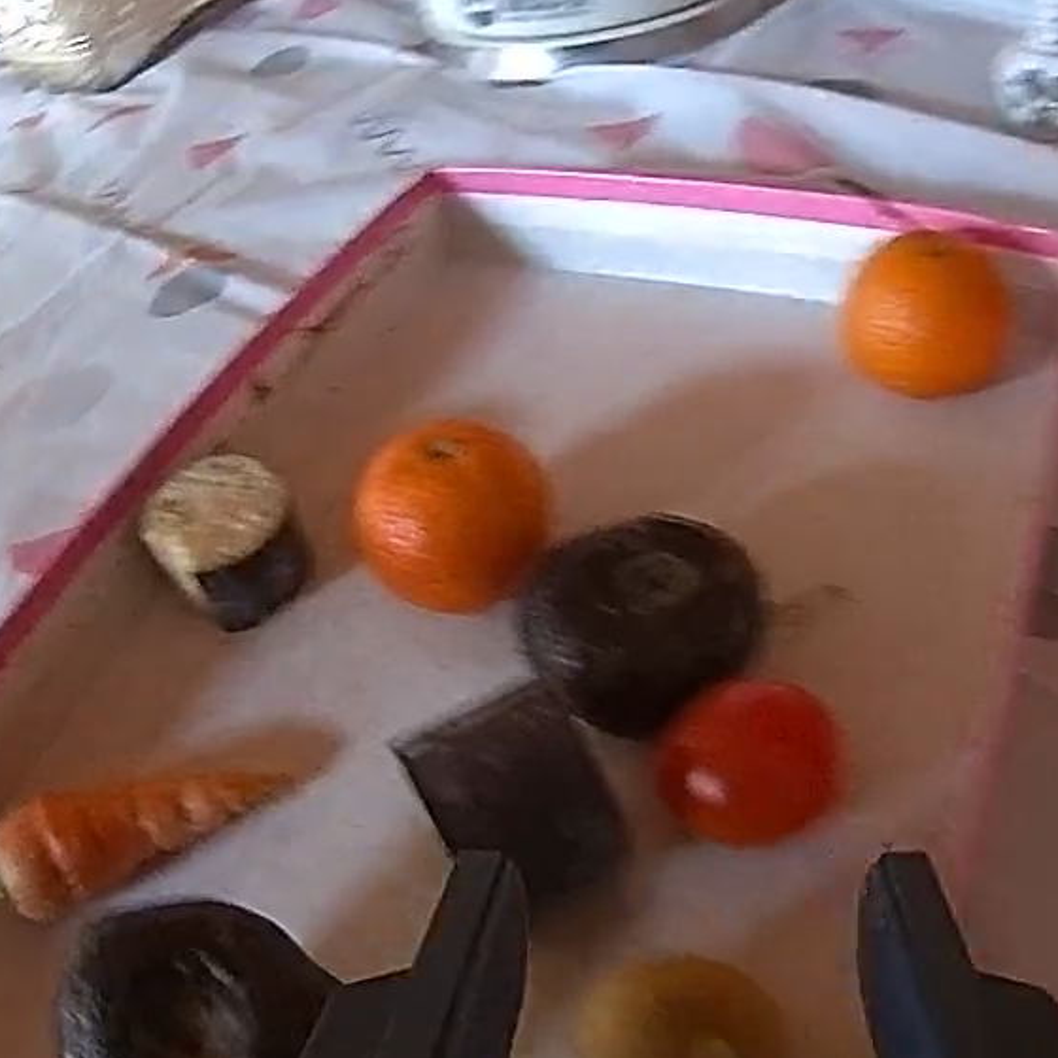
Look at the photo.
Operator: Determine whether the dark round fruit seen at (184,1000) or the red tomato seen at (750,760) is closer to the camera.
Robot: It's the dark round fruit.
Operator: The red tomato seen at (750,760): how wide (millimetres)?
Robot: I'd put it at 30 mm.
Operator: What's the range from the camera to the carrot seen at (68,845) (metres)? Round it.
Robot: The carrot seen at (68,845) sits about 0.19 m away.
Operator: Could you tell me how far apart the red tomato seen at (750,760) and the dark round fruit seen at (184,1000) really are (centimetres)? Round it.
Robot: About 10 cm.
